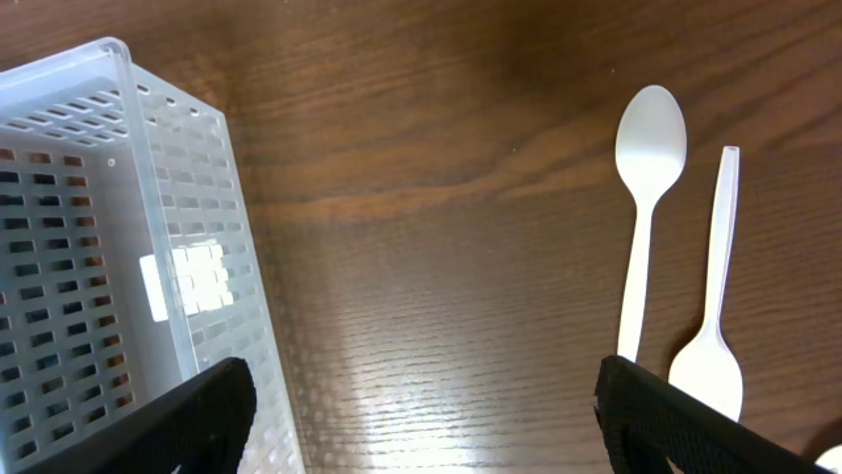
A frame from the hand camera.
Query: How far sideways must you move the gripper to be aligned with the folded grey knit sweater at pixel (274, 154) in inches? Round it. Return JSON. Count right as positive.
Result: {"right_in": null}
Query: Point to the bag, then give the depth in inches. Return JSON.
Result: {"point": null, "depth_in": null}
Query: At which pixel can you see the basket, and how far away, in inches? Return JSON.
Result: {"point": [107, 250], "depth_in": 11}
